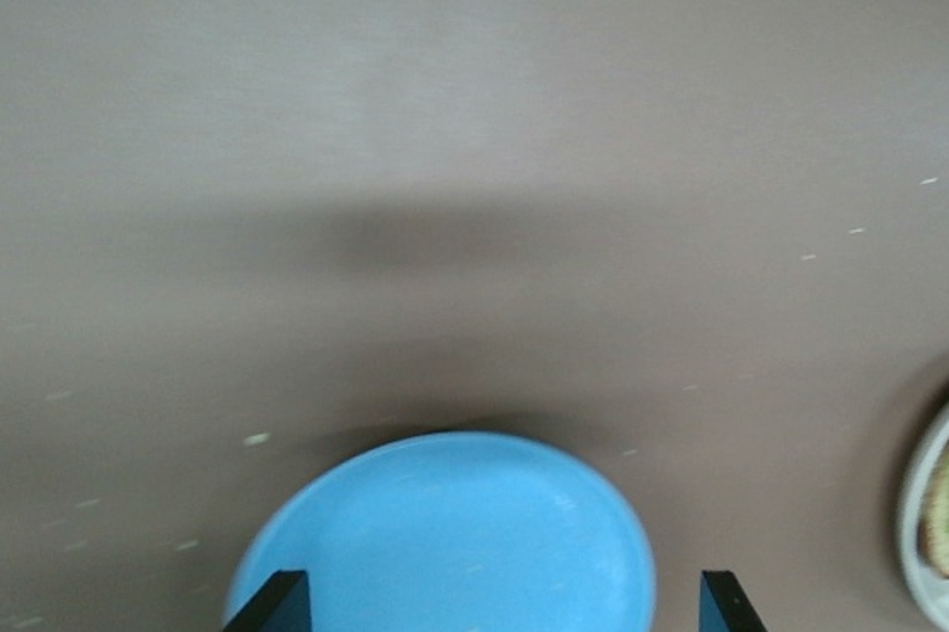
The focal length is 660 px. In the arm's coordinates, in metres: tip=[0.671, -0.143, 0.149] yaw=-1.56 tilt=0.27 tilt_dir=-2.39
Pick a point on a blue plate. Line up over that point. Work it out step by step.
Blue plate: at (445, 585)
Going straight down, the gripper lands at: (464, 373)
Gap right in the image: about -0.016 m
Gap up in the image: about -0.109 m
Image right, in the arm's axes = (cos(yaw), sin(yaw)) = (cos(-1.56), sin(-1.56)) = (0.011, -1.000)
Image up, in the arm's axes = (-sin(yaw), cos(yaw)) = (1.000, 0.011)
Move = gap right * image right + gap up * image up = -0.016 * (0.011, -1.000) + (-0.109) * (1.000, 0.011) = (-0.109, 0.015) m
Goal = tip + move = (0.671, -0.143) + (-0.109, 0.015) = (0.562, -0.128) m
Length of the move = sqrt((-0.109)^2 + 0.015^2) = 0.110 m
Lined up before moving (within 0.02 m)? 0.110 >= 0.02, so no
